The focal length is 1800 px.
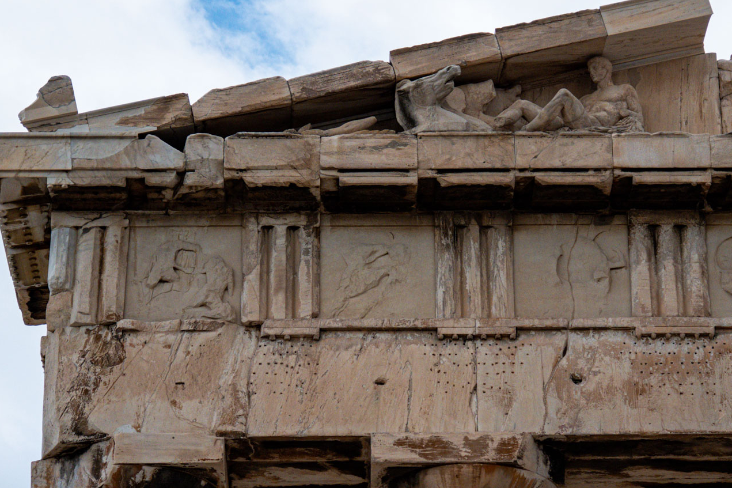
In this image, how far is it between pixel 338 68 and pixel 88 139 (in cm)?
215

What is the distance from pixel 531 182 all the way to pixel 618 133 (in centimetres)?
86

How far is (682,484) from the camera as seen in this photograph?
1499 centimetres

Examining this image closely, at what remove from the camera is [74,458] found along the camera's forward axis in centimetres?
1403

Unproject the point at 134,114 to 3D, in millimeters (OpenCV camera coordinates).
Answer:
(-1910, -1064, 14940)

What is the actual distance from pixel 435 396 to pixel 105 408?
2.57 m

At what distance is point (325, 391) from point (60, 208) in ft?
9.01

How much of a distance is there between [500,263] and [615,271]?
3.11 ft

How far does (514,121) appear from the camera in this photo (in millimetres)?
15083

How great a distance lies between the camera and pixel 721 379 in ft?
46.2

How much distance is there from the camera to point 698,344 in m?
14.2

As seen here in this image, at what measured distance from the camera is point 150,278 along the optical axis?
48.1ft

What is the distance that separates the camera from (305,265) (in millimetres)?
14621

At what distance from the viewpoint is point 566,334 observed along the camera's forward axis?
14313 mm

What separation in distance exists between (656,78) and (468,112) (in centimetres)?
173

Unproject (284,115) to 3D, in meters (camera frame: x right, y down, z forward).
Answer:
(-0.68, -1.08, 15.14)

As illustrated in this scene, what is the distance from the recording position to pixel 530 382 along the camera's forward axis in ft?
46.3

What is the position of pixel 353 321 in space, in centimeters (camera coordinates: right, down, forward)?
(-10, 61, 1432)
